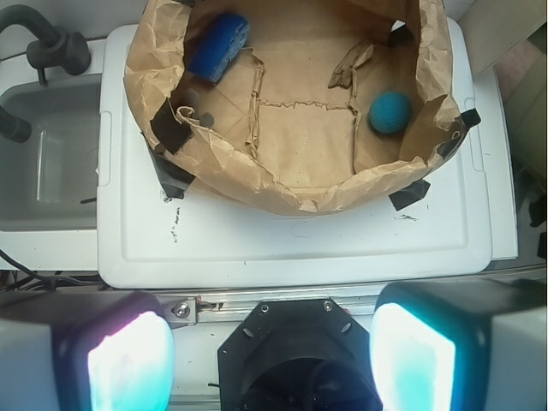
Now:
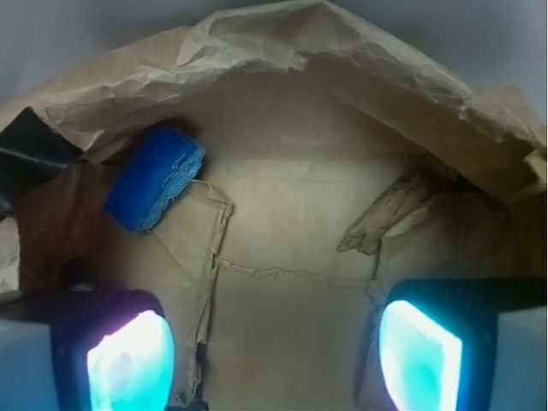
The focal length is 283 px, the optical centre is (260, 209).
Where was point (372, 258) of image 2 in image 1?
[348, 90]
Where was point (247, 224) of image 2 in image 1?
[274, 78]
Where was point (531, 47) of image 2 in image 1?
out of view
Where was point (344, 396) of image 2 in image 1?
[344, 169]
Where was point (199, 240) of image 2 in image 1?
[244, 89]
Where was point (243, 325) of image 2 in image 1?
[278, 135]
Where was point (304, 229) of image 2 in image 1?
[307, 77]
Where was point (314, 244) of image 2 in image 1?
[314, 85]
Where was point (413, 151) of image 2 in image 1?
[363, 29]
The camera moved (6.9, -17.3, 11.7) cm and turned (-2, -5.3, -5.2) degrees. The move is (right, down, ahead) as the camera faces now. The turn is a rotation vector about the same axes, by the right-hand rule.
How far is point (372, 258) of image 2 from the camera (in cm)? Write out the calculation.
Match in image 1: (348, 90)
Lens distortion: small
Without the rotation = (348, 90) rotated by (2, 5.3, 5.2) degrees = (391, 84)
Parallax in y = 84 − 258 = -174 px
Pixels from centre = 84 − 209 = -125 px
Depth = (focal length × move down − pixels from centre × move ahead) ÷ parallax = (283 × (-17.3) − (-125) × 11.7) ÷ (-174) = (-4895.9 − (-1462.5)) ÷ (-174) = -3433.4 ÷ (-174) = 19.7 cm
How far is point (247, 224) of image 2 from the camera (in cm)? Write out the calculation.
Match in image 1: (274, 78)
Lens distortion: small
Without the rotation = (274, 78) rotated by (2, 5.3, 5.2) degrees = (314, 67)
Parallax in y = 67 − 224 = -157 px
Pixels from centre = 67 − 209 = -142 px
Depth = (focal length × move down − pixels from centre × move ahead) ÷ parallax = (283 × (-17.3) − (-142) × 11.7) ÷ (-157) = (-4895.9 − (-1661.4)) ÷ (-157) = -3234.5 ÷ (-157) = 20.6 cm
